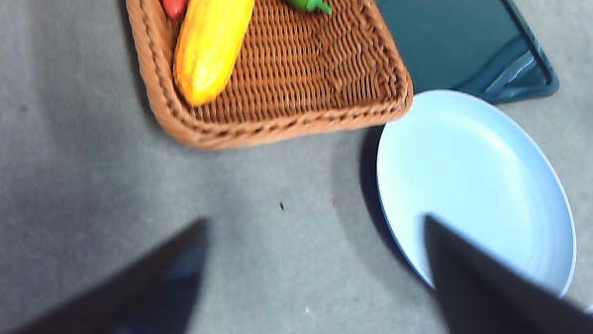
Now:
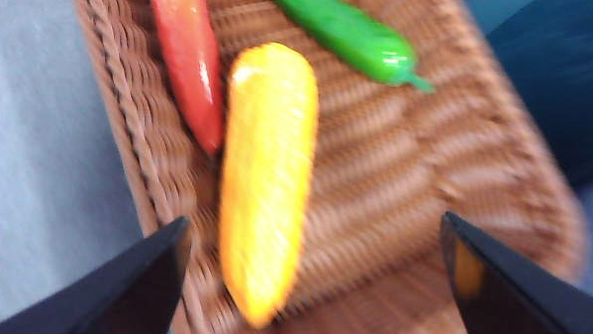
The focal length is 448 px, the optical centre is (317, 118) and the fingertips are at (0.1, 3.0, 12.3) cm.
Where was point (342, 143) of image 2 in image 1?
[267, 41]
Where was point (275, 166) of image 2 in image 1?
[224, 11]
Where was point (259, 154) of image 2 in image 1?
[215, 2]
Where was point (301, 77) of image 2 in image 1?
out of view
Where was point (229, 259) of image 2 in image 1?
[183, 57]
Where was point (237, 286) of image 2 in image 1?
[187, 74]
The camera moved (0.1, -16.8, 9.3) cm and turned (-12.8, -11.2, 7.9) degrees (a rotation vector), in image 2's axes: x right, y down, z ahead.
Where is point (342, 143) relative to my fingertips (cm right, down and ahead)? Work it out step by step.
Match in image 1: (267, 41)
Lens distortion: small
Corrected for the turn = (267, 41) rotated by (12.8, 11.2, -7.9) degrees = (337, -65)
Disparity in y = -65 - 143 = -208 px
Pixels from centre = -65 - 118 = -183 px
Depth = (focal length * move down - pixels from centre * move ahead) / disparity = (448 * (-16.8) - (-183) * 9.3) / (-208) = (-7526.4 - (-1701.9)) / (-208) = -5824.5 / (-208) = 28.0 cm
Right of the camera = (x - centre x) * depth / focal length = (342 - 317) * 28.0 / 448 = 1.6 cm
Down from the camera = (y - centre y) * depth / focal length = (143 - 118) * 28.0 / 448 = 1.6 cm
Offset = (right, down, depth) - fingertips = (1.6, 1.6, 28.0) - (0.1, 3.0, 12.3) = (1.5, -1.4, 15.7) cm
Would closing now pinch that exact spot? no
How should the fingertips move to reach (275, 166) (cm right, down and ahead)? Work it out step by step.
Match in image 1: (224, 11)
Lens distortion: small
Corrected for the turn = (224, 11) rotated by (12.8, 11.2, -7.9) degrees = (288, -89)
Disparity in y = -89 - 166 = -255 px
Pixels from centre = -89 - 118 = -207 px
Depth = (focal length * move down - pixels from centre * move ahead) / disparity = (448 * (-16.8) - (-207) * 9.3) / (-255) = (-7526.4 - (-1925.1)) / (-255) = -5601.3 / (-255) = 22.0 cm
Right of the camera = (x - centre x) * depth / focal length = (275 - 317) * 22.0 / 448 = -2.1 cm
Down from the camera = (y - centre y) * depth / focal length = (166 - 118) * 22.0 / 448 = 2.4 cm
Offset = (right, down, depth) - fingertips = (-2.1, 2.4, 22.0) - (0.1, 3.0, 12.3) = (-2.2, -0.6, 9.7) cm
Would closing now pinch that exact spot? no
